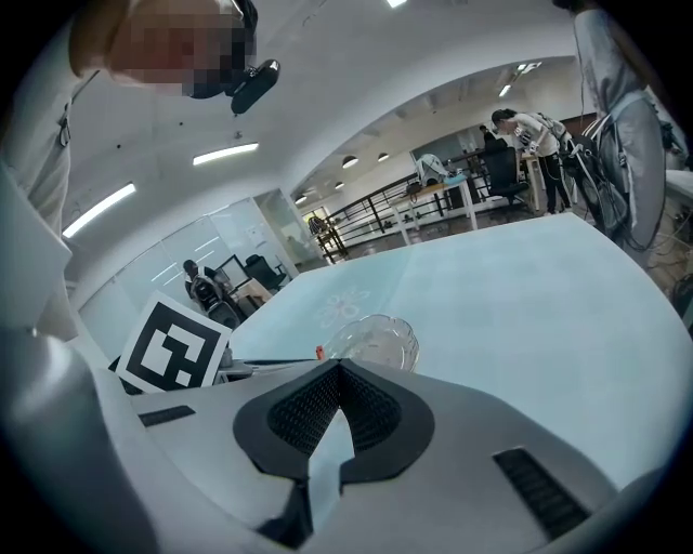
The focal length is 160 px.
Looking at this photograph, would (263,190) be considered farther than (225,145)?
Yes

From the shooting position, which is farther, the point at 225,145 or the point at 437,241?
the point at 225,145

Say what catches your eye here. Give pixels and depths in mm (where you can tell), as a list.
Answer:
- plate (379,340): 246 mm
- shrimp (319,352)

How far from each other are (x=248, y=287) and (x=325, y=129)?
3221 mm

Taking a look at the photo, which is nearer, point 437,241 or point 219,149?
point 437,241

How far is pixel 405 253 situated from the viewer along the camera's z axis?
49.8cm

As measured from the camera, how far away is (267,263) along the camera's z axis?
3.363 metres

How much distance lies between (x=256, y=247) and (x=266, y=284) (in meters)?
0.890

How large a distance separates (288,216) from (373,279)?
4.122 metres

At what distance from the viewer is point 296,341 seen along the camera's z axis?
1.260 ft

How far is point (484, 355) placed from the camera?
0.488 feet

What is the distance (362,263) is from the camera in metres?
0.613

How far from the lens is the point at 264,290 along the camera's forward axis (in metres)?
2.557

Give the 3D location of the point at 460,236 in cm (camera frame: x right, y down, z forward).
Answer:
(32.7, -11.5, 40.5)

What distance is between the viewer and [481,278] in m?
0.247

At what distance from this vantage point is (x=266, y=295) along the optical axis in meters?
2.549

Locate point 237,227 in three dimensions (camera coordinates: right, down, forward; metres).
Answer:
(-2.241, -1.016, 2.961)

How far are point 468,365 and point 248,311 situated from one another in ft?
10.587
